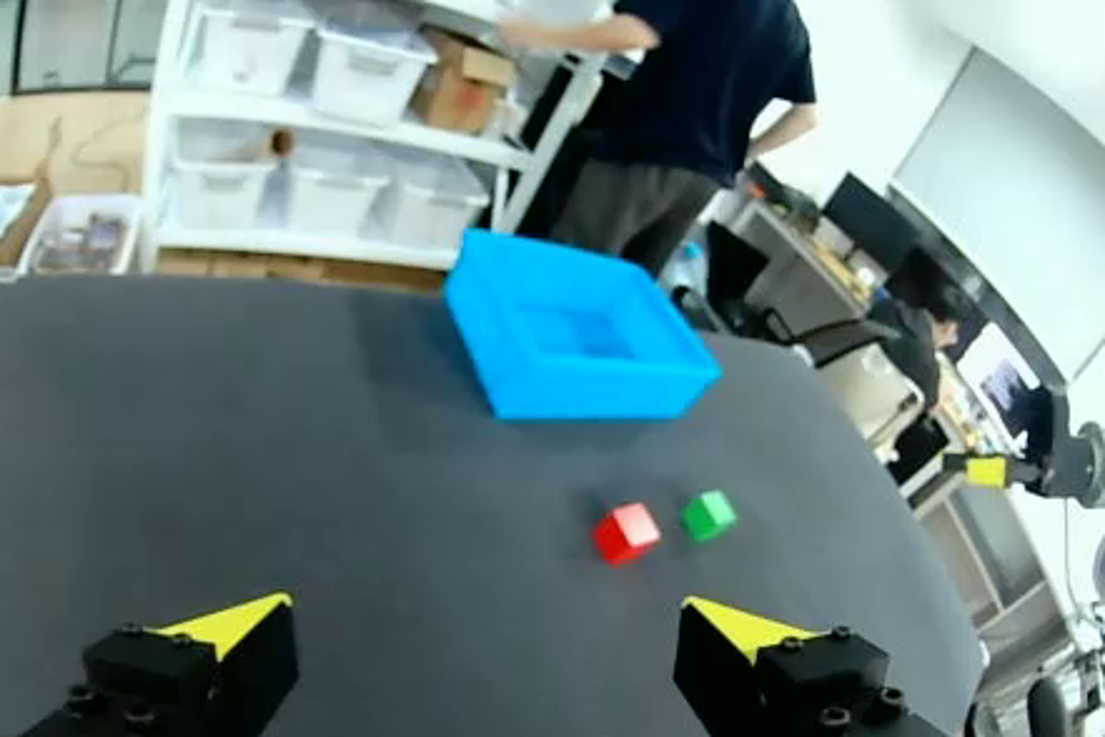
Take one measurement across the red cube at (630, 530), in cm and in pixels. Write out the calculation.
Real span ≈ 4.4 cm
Edges: (596, 548), (652, 520)
Span in pixels = √((652 - 596)² + (548 - 520)²) = 63 px
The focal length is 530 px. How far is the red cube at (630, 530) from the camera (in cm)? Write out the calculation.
Depth = focal length · real span / span in pixels = 530 · 4.4 / 63 = 37.0 cm
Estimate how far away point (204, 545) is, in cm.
24.3
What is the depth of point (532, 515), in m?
0.359
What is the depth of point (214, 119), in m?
1.189
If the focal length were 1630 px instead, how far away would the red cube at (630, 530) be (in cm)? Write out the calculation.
Depth = focal length · real span / span in pixels = 1630 · 4.4 / 63 = 113.8 cm
